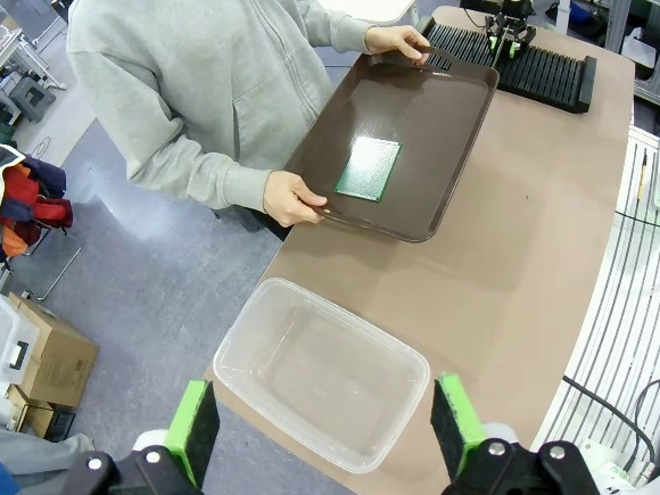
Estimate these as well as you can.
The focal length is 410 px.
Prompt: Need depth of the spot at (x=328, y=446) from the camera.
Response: 59 cm

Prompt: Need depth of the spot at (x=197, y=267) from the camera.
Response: 196 cm

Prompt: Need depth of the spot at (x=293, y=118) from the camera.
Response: 77 cm

